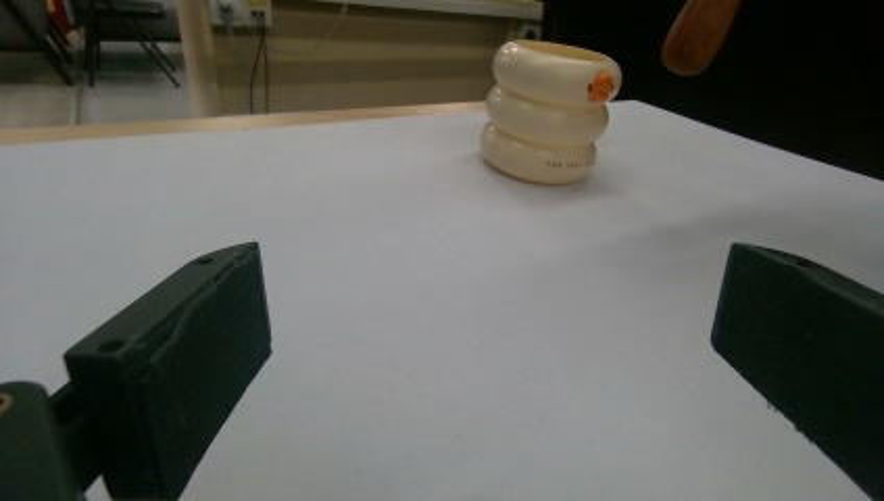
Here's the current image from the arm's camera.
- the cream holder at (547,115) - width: 99 millimetres
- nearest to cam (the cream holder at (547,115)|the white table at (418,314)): the white table
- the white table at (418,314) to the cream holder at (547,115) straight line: 204 millimetres
